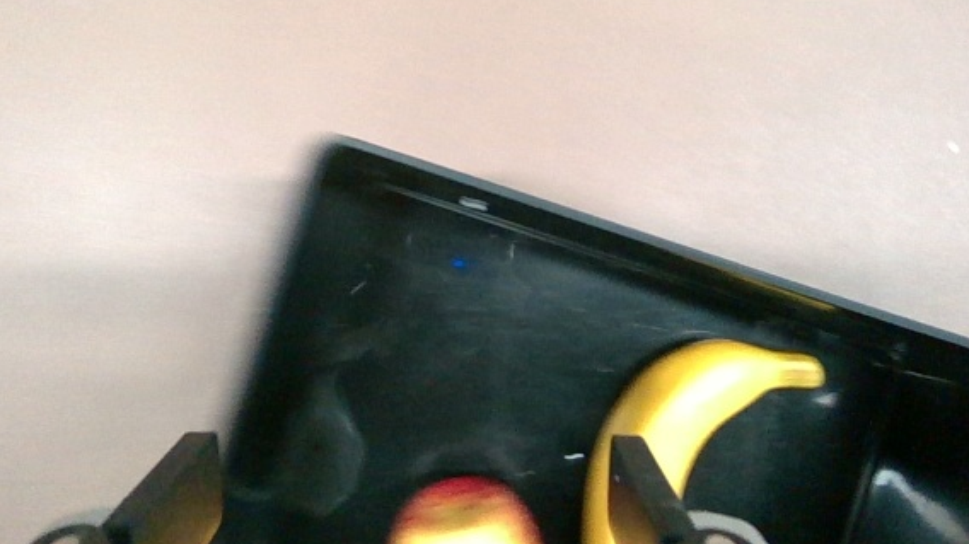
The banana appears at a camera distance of 31.5 cm.
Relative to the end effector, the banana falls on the right.
